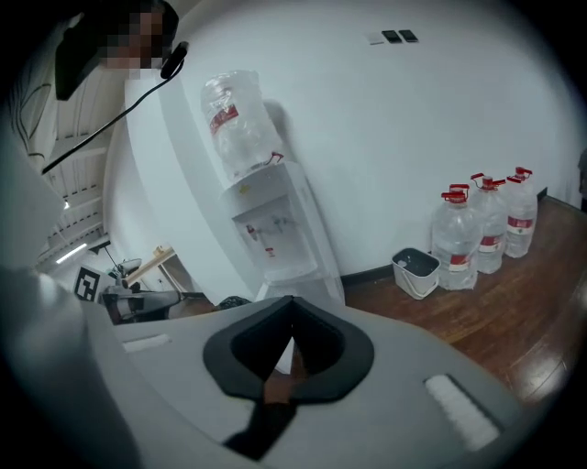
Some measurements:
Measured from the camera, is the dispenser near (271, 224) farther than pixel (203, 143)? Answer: no
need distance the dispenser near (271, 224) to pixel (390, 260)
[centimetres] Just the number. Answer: 74.3
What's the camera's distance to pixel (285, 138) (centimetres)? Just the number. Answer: 60.9
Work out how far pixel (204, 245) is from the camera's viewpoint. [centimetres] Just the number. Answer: 71.4
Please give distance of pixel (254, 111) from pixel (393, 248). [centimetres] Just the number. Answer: 94.7
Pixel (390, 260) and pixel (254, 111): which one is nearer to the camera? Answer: pixel (254, 111)
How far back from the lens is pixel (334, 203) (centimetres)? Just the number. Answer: 69.0
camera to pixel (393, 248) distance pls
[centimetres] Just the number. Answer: 70.6
